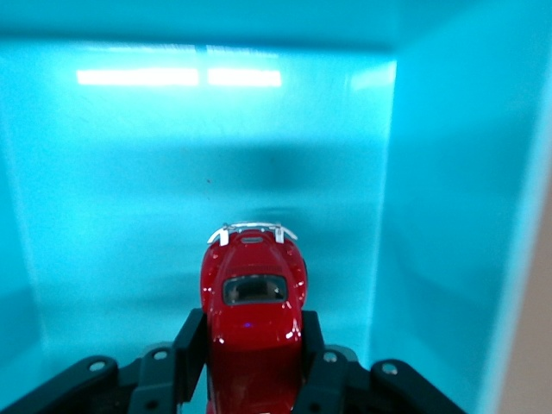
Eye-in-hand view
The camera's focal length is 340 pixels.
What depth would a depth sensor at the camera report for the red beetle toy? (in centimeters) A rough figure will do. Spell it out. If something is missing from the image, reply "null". Twelve centimetres
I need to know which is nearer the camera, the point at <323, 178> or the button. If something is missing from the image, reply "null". null
